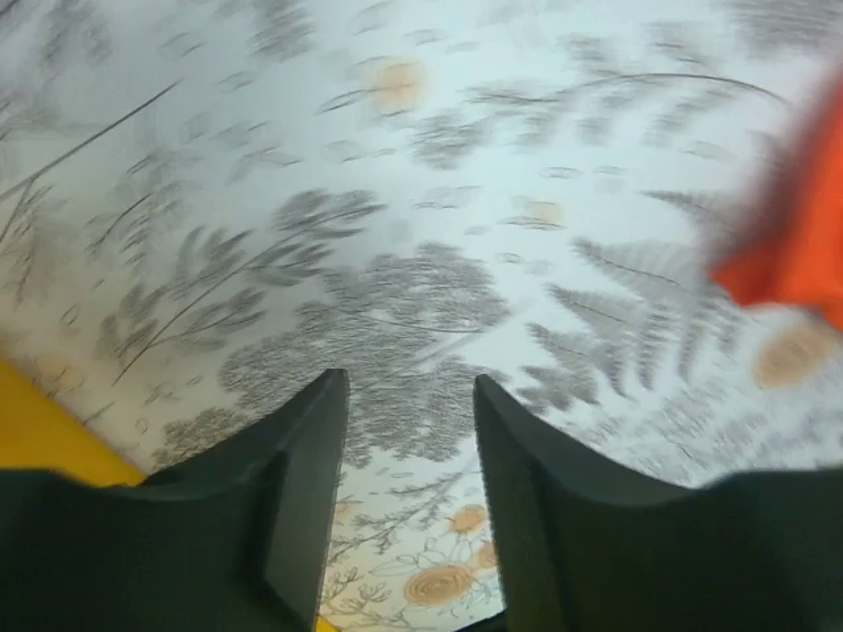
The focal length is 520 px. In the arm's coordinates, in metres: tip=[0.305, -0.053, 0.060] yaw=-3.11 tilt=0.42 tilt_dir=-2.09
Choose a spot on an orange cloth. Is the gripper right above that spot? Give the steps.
Orange cloth: pixel (794, 266)
Spot straight below the gripper: (380, 313)
Offset right in the picture: about 0.139 m
Offset up in the picture: about 0.020 m
Picture right, in the arm's axes = (cos(yaw), sin(yaw)) = (cos(-3.11), sin(-3.11)) = (-1.000, -0.032)
Picture up, in the arm's axes = (-sin(yaw), cos(yaw)) = (0.032, -1.000)
Move = offset right * picture right + offset up * picture up = 0.139 * (-1.000, -0.032) + 0.020 * (0.032, -1.000) = (-0.138, -0.024) m
New position = tip + move = (0.305, -0.053) + (-0.138, -0.024) = (0.167, -0.077) m
Length of the move = sqrt((-0.138)^2 + (-0.024)^2) = 0.140 m
Lined up (within 0.02 m)? 0.140 >= 0.02, so no
